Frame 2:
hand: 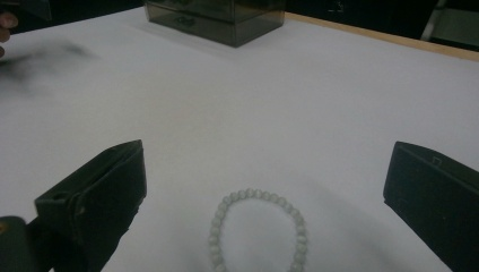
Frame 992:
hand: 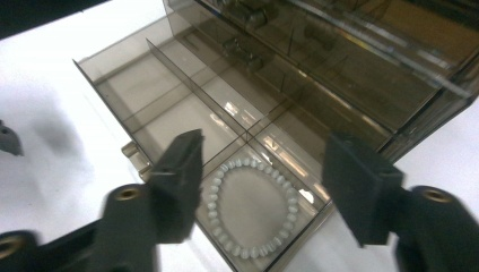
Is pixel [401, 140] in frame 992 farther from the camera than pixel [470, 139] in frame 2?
No
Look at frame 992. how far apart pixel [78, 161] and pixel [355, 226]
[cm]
19.8
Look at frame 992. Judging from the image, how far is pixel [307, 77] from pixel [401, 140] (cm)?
5.9
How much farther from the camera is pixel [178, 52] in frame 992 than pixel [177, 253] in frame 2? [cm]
10.5
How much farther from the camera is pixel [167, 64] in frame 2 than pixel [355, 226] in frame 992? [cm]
25.2
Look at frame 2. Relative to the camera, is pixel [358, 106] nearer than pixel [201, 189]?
No
